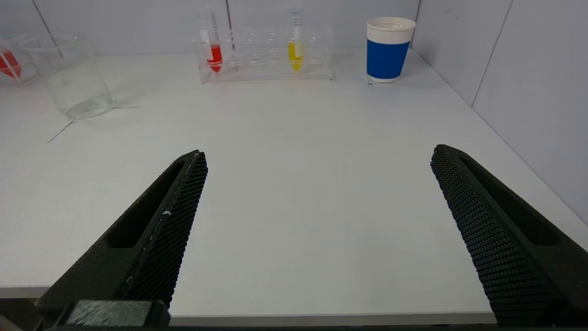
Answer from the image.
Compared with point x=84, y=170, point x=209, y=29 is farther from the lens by 14.6 cm.
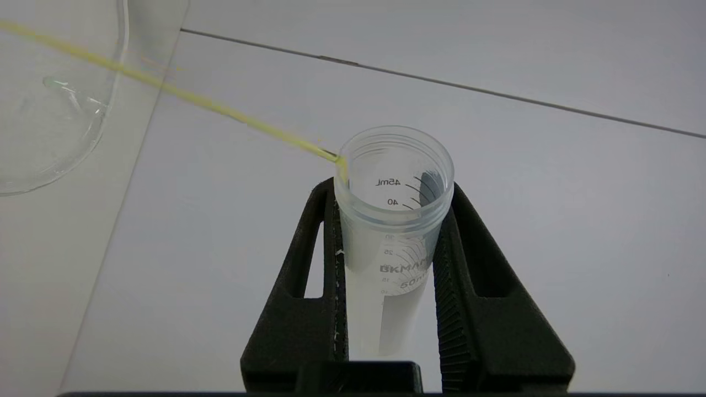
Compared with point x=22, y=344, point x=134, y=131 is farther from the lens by 9.6 cm.
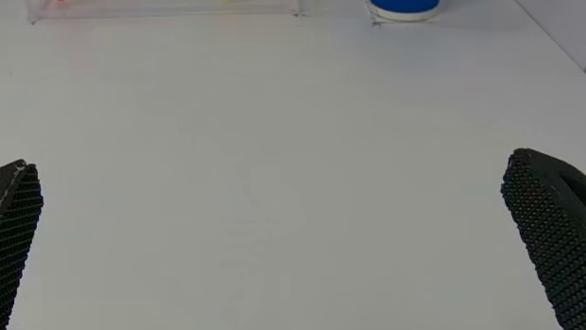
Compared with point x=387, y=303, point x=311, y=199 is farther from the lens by 5.8 cm.
